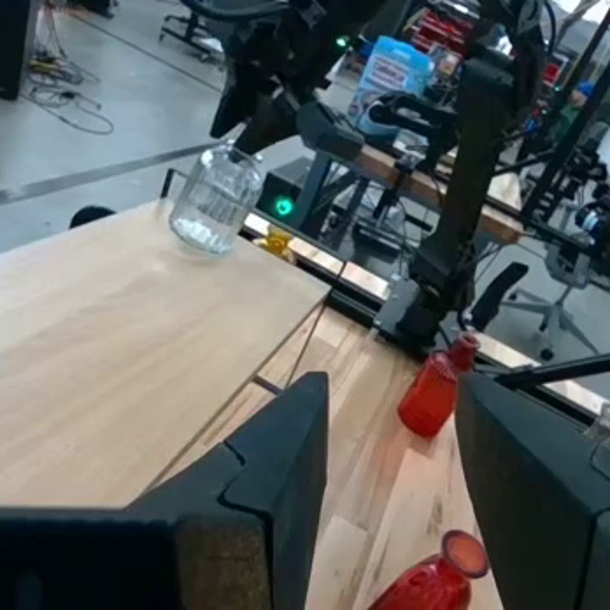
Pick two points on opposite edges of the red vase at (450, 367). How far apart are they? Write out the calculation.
True size ≈ 13.0 cm
Endpoints: (412, 428), (471, 335)
Apparent size = sqrt((471 - 412)^2 + (428 - 335)^2) = 110 px
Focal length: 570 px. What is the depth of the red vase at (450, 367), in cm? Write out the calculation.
Depth = focal length * true size / apparent size = 570 * 13.0 / 110 = 67.4 cm
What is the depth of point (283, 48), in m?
0.41
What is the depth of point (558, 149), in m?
2.16
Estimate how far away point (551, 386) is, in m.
0.88
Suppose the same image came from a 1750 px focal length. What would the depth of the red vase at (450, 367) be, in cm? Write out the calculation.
Depth = focal length * true size / apparent size = 1750 * 13.0 / 110 = 206.8 cm
